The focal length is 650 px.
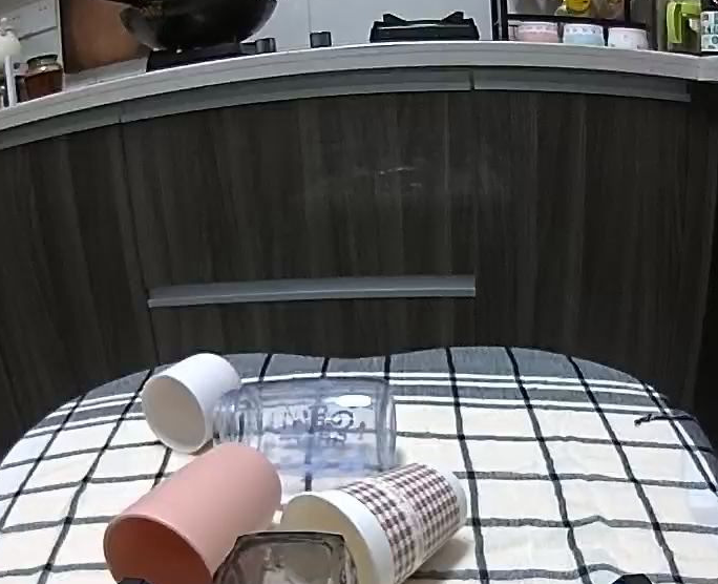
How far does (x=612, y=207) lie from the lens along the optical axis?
1.018 metres

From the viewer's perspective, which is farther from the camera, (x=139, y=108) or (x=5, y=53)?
(x=5, y=53)

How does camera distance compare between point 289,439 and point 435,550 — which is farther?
point 289,439

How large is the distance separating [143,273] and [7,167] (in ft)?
1.187

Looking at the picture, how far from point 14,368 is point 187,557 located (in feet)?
3.748

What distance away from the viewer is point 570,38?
1217 mm

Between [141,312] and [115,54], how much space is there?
32.41 inches

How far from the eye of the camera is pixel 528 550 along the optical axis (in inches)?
14.15

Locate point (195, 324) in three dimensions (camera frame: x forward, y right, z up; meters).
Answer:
(1.175, -0.302, -0.054)

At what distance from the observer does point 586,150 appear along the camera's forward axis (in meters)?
0.997

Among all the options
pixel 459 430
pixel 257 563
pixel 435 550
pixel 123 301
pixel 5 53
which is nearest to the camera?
pixel 257 563

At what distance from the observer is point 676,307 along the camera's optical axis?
3.437 feet

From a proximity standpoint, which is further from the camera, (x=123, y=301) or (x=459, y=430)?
(x=123, y=301)

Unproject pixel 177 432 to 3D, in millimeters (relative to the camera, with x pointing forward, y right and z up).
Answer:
(503, -148, -110)

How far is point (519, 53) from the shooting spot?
3.114 ft

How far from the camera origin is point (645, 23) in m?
1.216

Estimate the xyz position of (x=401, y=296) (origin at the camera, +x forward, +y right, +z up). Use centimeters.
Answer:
(111.3, 7.3, -0.8)

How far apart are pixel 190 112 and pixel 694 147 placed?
33.15 inches

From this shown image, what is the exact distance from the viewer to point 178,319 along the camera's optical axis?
1.175 metres

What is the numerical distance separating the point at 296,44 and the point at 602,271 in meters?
0.956

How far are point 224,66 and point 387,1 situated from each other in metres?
0.668

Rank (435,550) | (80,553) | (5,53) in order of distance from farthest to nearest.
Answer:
1. (5,53)
2. (80,553)
3. (435,550)

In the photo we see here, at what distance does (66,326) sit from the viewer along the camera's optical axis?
1208 millimetres
